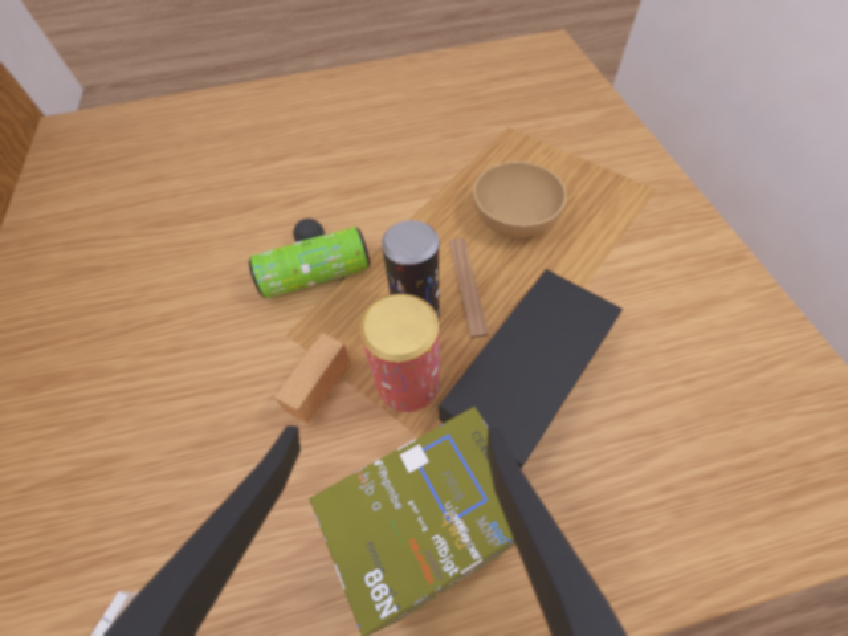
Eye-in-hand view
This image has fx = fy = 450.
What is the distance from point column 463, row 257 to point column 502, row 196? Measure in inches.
4.5

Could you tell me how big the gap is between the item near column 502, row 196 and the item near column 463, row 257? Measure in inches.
1.2

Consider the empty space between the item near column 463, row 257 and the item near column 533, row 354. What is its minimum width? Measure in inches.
0.5

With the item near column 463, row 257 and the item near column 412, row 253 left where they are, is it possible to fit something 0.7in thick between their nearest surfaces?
yes

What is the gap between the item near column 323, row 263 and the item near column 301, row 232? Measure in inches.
0.3

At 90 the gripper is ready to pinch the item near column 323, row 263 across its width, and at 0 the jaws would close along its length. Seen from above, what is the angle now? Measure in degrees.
20

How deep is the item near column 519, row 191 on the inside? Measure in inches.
1.7

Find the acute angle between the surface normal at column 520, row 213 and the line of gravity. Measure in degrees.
0

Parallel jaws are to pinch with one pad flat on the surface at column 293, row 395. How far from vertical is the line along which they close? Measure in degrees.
0

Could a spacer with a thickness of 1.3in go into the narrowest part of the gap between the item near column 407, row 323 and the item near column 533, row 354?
no

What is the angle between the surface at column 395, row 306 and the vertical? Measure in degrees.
90

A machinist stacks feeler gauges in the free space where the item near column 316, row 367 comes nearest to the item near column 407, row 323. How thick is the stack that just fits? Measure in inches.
1.4

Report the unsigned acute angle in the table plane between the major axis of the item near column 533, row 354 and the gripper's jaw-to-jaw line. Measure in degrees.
53

